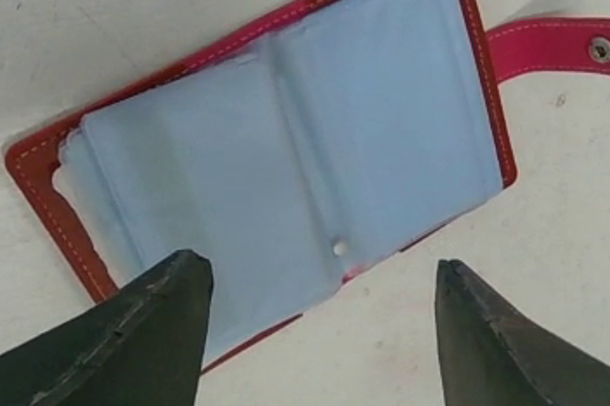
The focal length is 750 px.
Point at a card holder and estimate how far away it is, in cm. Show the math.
Location: (300, 150)
Opposite edges: (79, 272), (537, 19)
Span in the image = √((537 - 79)² + (272 - 19)²) = 523 px
Physical span ≈ 18.2 cm
Depth = focal length × physical span / span in the image = 750 × 18.2 / 523 = 26.1 cm
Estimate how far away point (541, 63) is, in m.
0.279
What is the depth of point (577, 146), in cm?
31.8
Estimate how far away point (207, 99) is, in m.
0.229
